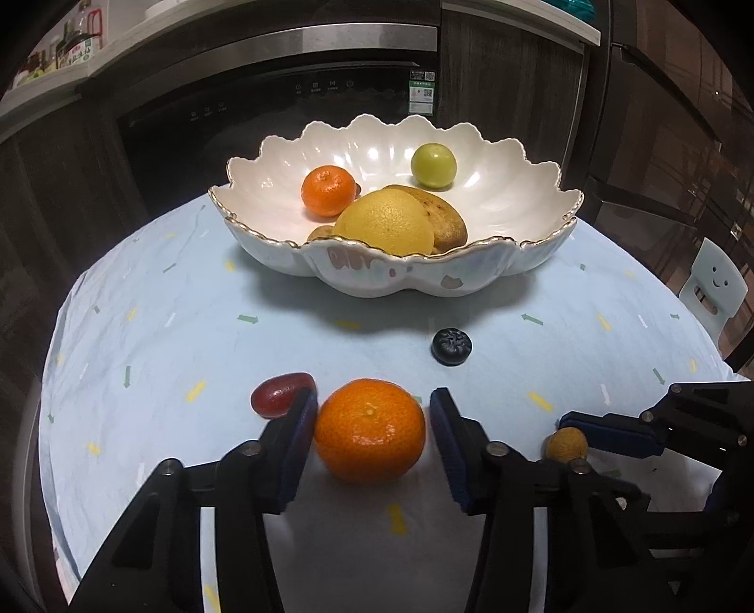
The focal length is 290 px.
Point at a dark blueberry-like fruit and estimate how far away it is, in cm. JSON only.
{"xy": [451, 345], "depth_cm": 14.9}
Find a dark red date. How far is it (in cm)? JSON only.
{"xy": [273, 396], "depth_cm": 12.8}
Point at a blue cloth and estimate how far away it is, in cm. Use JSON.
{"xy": [153, 369], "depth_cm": 14.6}
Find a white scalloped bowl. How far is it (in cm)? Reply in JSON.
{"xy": [512, 205], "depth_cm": 23.0}
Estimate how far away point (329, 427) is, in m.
0.102
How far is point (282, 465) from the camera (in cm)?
7.4
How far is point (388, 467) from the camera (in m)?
0.096
